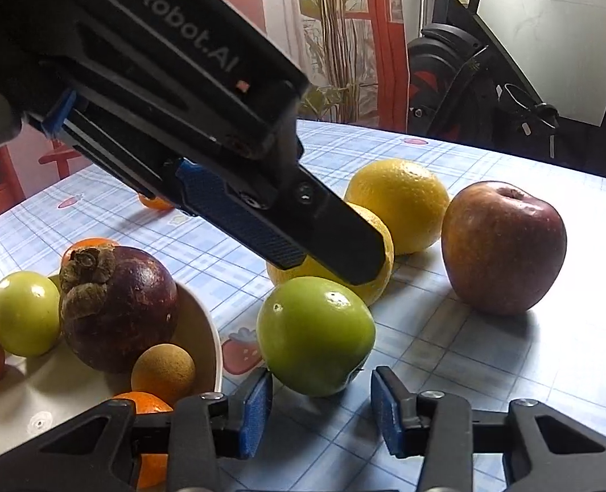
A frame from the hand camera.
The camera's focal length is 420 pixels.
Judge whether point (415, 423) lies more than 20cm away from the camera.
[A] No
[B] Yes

A

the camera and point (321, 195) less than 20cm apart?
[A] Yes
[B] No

A

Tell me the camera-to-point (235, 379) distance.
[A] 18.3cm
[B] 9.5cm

A

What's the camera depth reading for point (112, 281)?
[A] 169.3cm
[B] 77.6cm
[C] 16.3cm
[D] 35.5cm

C

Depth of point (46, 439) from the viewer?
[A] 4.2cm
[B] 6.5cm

B

